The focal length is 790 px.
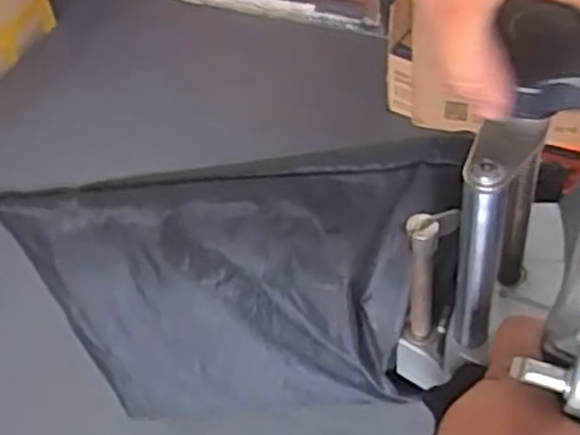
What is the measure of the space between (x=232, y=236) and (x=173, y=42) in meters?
1.701

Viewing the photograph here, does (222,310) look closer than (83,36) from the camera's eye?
Yes

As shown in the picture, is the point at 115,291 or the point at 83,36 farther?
the point at 83,36

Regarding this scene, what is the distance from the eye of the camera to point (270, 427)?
1.580 m

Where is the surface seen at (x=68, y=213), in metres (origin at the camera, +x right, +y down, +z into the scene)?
(-0.129, -0.002, 0.464)

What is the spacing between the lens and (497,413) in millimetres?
346

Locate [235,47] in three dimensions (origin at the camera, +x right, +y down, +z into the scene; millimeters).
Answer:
(-140, -437, 2024)

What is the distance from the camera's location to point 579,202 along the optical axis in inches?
17.51

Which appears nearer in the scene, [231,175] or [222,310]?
[231,175]

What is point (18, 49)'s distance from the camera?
6.582 feet

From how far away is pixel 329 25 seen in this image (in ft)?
6.337

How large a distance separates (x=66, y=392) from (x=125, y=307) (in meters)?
1.227

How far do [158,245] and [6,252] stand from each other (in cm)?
133.5

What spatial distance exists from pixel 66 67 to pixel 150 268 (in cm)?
167.9

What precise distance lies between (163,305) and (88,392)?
4.023ft

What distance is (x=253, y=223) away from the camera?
0.468 m

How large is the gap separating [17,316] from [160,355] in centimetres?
122.9

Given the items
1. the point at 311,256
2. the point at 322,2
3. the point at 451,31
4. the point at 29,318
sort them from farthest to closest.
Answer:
the point at 322,2, the point at 29,318, the point at 311,256, the point at 451,31

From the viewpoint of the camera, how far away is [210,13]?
82.12 inches

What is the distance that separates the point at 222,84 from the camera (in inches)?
79.33

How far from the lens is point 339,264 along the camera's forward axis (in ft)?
1.570

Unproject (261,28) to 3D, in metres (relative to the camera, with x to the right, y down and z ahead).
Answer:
(-0.071, -0.484, 2.013)

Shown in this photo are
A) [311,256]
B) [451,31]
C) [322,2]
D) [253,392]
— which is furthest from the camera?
[322,2]
